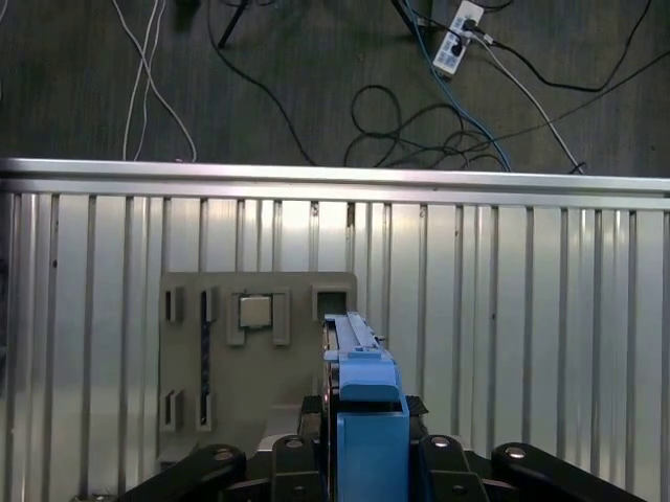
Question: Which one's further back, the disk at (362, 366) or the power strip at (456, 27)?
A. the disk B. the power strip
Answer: B. the power strip

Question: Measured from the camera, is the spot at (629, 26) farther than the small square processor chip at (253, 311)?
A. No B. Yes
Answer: B. Yes

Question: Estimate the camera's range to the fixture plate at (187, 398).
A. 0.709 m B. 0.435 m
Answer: B. 0.435 m

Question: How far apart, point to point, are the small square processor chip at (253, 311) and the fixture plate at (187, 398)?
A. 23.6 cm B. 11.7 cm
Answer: B. 11.7 cm

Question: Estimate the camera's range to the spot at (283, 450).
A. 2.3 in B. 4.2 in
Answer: B. 4.2 in

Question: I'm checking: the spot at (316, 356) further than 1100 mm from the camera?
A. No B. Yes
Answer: A. No

